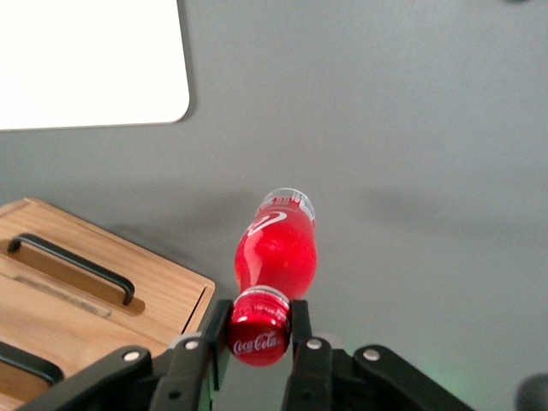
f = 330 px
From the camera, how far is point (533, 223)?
Depth: 0.512m.
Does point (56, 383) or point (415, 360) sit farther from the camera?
Point (415, 360).
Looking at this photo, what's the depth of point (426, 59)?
Depth: 0.435m.
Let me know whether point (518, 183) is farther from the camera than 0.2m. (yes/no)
Yes
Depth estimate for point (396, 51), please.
About 0.433m from the camera.
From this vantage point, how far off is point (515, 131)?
Approximately 0.462m.
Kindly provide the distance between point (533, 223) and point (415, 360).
Roughly 0.321m in a straight line.
